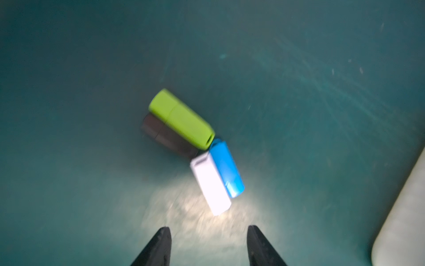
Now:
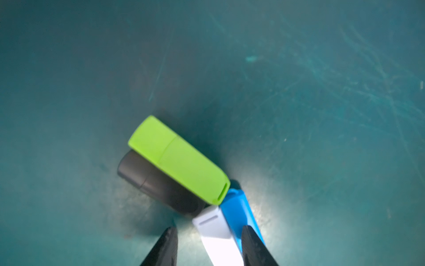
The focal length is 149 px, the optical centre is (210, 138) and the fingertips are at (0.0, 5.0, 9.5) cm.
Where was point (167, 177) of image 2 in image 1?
[172, 130]
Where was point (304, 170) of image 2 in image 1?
[263, 128]
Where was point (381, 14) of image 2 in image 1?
[299, 30]
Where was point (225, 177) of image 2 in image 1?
[211, 129]
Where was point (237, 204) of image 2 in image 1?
[221, 149]
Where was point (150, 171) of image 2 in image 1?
[161, 126]
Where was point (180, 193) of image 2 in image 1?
[180, 142]
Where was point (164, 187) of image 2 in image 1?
[170, 137]
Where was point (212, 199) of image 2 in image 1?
[202, 144]
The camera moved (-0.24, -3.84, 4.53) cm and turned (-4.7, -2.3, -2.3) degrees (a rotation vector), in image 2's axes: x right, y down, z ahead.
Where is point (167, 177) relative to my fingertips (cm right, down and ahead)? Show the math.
Same point in image 1: (172, 130)
Lens distortion: small
Corrected for the turn = (172, 130) rotated by (4.7, 2.3, 2.3) degrees = (179, 116)
Disparity in y = 116 − 177 = -61 px
Pixels from centre = 116 − 138 = -22 px
Depth = (focal length × move down − pixels from centre × move ahead) / disparity = (149 × (-3.84) − (-22) × 4.53) / (-61) = (-572.16 − (-99.66)) / (-61) = -472.5 / (-61) = 7.7 cm
Right of the camera = (x − centre x) × depth / focal length = (167 − 210) × 7.7 / 149 = -2.2 cm
Down from the camera = (y − centre y) × depth / focal length = (177 − 138) × 7.7 / 149 = 2.0 cm
Offset = (right, down, depth) − fingertips = (-2.2, 2.0, 7.7) − (0.0, 5.0, 9.5) = (-2.2, -3.0, -1.8) cm
Between the fingers? no
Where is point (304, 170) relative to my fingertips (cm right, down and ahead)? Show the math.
Same point in image 1: (263, 128)
Lens distortion: small
Corrected for the turn = (263, 128) rotated by (4.7, 2.3, 2.3) degrees = (271, 118)
Disparity in y = 118 − 170 = -52 px
Pixels from centre = 118 − 138 = -20 px
Depth = (focal length × move down − pixels from centre × move ahead) / disparity = (149 × (-3.84) − (-20) × 4.53) / (-52) = (-572.16 − (-90.6)) / (-52) = -481.56 / (-52) = 9.3 cm
Right of the camera ≈ 5.8 cm
Down from the camera ≈ 1.8 cm
Offset = (right, down, depth) − fingertips = (5.8, 1.8, 9.3) − (0.0, 5.0, 9.5) = (5.8, -3.2, -0.2) cm
Between the fingers? no
